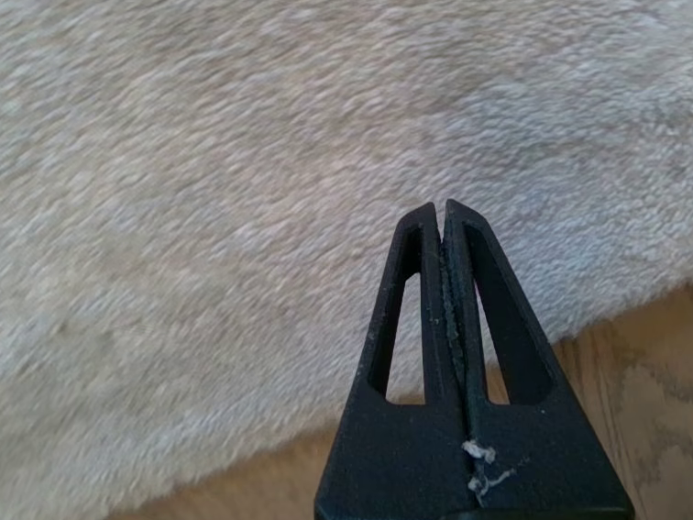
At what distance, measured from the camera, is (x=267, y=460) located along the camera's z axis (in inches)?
13.28

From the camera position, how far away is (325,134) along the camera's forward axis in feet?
0.83

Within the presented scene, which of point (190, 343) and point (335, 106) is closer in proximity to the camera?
point (335, 106)

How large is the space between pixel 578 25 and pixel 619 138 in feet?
0.18

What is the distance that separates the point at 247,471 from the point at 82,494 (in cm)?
8.4

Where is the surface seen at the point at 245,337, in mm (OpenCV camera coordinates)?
(-48, 37, 291)

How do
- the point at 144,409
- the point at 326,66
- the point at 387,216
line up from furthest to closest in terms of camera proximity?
1. the point at 144,409
2. the point at 387,216
3. the point at 326,66

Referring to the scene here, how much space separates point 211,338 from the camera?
0.950ft

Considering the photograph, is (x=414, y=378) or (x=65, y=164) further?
(x=414, y=378)

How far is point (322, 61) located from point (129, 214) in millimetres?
104

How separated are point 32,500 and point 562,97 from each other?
1.075 feet

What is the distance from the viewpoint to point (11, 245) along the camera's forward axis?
25.9 centimetres

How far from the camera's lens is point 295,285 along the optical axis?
0.925 ft

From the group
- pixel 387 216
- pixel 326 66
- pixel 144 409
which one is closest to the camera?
pixel 326 66

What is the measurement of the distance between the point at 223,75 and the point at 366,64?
5.7 centimetres

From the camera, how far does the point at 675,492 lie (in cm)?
39.1

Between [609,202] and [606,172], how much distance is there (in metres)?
0.01

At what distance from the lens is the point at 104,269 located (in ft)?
0.88

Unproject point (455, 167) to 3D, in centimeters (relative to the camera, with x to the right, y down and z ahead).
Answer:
(4.9, -4.1, 26.4)

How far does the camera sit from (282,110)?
24.7 cm

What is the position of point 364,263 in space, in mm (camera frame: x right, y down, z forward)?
(9, 2, 280)

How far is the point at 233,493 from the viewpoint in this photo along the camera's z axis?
1.129ft

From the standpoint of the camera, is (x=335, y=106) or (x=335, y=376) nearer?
(x=335, y=106)
